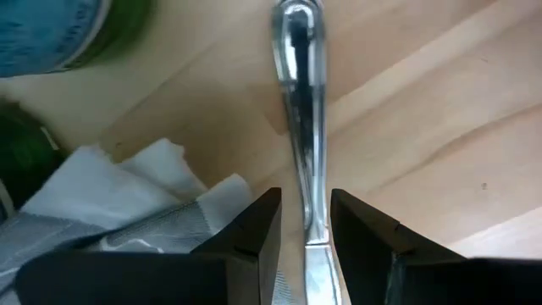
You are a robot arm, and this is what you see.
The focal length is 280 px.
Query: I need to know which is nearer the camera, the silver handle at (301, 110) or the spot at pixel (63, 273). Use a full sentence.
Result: Weighing the silver handle at (301, 110) against the spot at pixel (63, 273) for camera distance, the nearer is the spot at pixel (63, 273).
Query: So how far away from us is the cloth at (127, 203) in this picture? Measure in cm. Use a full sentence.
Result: The cloth at (127, 203) has a depth from the camera of 9.9cm.
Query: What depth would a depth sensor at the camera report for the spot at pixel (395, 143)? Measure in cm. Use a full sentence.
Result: The depth of the spot at pixel (395, 143) is 12.0cm.
